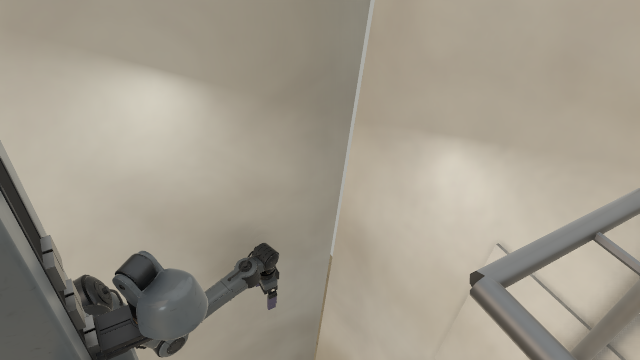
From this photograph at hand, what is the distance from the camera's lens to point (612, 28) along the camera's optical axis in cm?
55.8

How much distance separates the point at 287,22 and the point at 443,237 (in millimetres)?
620

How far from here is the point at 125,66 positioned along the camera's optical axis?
2.944 ft

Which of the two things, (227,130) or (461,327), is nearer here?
(461,327)

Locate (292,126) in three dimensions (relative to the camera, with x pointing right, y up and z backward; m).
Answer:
(-0.079, 0.154, -1.236)

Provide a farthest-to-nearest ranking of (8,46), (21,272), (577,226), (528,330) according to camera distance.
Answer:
(8,46) → (21,272) → (577,226) → (528,330)

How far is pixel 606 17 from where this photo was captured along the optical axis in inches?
22.08

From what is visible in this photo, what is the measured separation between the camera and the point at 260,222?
142.5cm

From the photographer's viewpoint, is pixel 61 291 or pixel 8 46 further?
pixel 8 46

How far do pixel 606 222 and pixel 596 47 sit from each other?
355 millimetres

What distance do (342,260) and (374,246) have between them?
247 mm

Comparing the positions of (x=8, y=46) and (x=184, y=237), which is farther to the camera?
(x=184, y=237)

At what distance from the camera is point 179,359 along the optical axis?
66.25 inches

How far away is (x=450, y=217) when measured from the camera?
0.932 m

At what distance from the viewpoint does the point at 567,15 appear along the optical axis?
0.603 m

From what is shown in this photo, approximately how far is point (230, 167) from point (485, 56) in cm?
73.7

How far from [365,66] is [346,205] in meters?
0.458

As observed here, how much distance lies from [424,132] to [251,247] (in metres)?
0.794

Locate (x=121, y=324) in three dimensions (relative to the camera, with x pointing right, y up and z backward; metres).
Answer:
(-0.288, -0.210, -0.625)

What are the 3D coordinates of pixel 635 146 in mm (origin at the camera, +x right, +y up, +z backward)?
(420, 45, -573)

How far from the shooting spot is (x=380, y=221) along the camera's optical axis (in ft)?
3.895

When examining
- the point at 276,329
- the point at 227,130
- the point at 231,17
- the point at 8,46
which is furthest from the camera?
the point at 276,329

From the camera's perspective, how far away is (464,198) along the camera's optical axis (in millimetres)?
879
